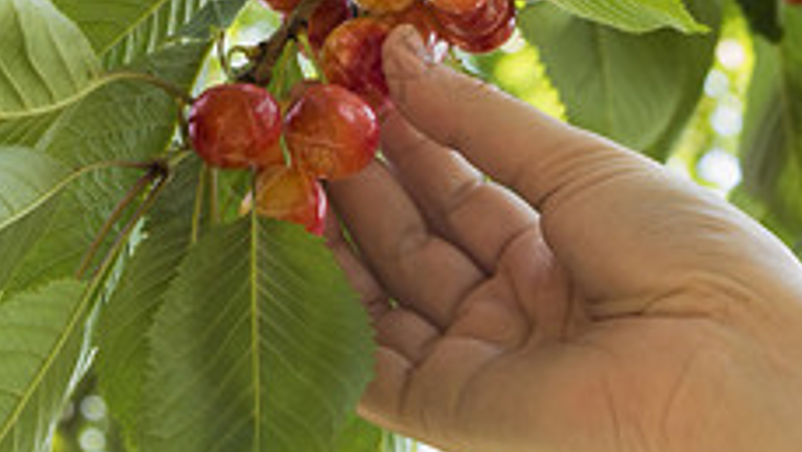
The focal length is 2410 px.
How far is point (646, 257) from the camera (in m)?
0.57
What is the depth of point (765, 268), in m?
0.57
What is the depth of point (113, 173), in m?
0.55
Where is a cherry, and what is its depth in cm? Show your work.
Position in the image: (330, 131)
Edges: (295, 99), (362, 166)
Apparent span = sqrt((362 - 295)**2 + (166 - 99)**2) = 95 px
Real span ~ 2.2 cm
Distance = focal length * real span / apparent span = 2410 * 2.2 / 95 = 55.8 cm
